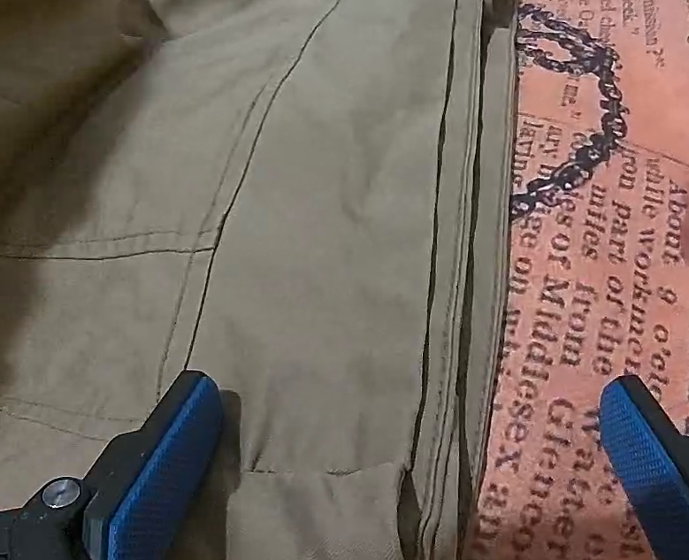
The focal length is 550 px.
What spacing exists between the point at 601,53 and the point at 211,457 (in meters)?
0.210

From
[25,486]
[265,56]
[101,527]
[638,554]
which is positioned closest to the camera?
[101,527]

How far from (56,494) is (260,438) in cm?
5.0

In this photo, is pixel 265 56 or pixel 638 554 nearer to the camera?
pixel 638 554

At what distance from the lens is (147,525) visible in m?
0.078

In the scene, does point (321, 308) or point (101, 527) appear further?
point (321, 308)

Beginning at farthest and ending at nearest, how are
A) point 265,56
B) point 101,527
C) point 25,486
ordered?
point 265,56 → point 25,486 → point 101,527

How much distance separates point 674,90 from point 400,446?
17.3cm

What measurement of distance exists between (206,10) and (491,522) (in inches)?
8.37

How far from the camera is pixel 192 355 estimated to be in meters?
0.131

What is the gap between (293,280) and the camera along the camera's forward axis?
0.445 feet

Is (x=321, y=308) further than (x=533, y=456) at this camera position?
Yes

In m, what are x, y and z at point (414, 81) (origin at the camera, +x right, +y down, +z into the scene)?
(0.021, -0.061, 0.159)

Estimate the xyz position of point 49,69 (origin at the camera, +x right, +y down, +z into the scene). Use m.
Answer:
(-0.110, -0.073, 0.168)

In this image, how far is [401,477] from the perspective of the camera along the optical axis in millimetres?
104

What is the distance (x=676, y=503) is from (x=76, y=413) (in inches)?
5.32

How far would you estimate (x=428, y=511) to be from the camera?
10.1cm

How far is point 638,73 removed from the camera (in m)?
0.189

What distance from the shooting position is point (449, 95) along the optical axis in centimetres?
15.5

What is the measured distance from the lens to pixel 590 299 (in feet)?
0.422

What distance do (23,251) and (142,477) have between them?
4.47 inches

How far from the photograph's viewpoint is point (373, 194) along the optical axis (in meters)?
0.143

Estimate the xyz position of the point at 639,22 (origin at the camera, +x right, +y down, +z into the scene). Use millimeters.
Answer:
(132, -117, 202)
